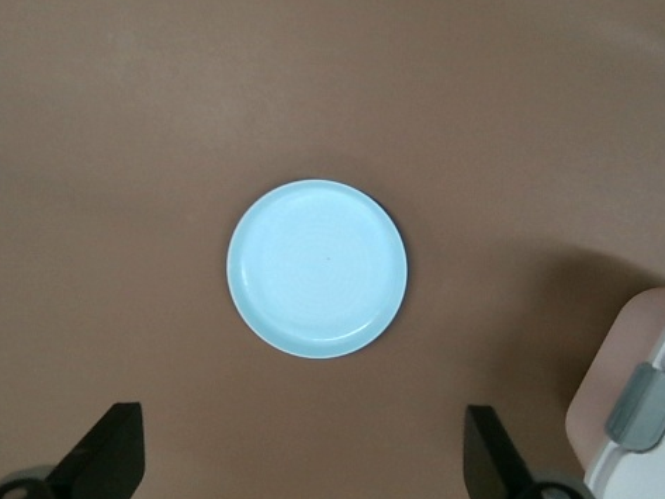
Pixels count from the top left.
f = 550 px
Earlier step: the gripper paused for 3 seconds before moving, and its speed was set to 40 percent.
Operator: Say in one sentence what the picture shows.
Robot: The picture shows an empty light blue plate on a brown surface, with a gripper's black fingers and part of a pink and white container at the edges.
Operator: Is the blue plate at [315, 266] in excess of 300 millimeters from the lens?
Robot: Yes.
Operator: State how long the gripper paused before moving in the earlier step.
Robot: The gripper paused for 3 seconds.
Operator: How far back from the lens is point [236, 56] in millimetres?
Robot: 557
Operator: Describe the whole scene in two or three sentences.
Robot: A round, light blue plate lies empty on a plain brown surface. Part of a pink and white container with a grey clasp shows at the lower right, casting a shadow. Two black gripper fingers reach in from the bottom edge.
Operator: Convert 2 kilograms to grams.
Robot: 2000 grams
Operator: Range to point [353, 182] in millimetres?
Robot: 563
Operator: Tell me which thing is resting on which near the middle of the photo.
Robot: Blue plate on the brown surface
